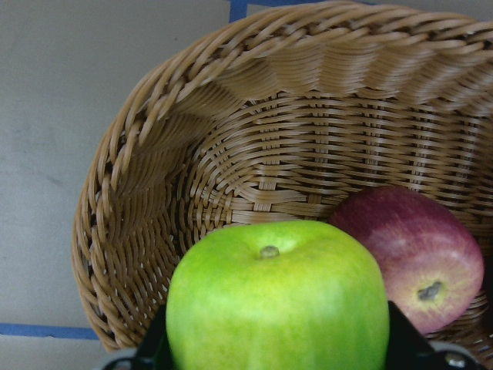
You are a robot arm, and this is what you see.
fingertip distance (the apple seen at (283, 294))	4.5 centimetres
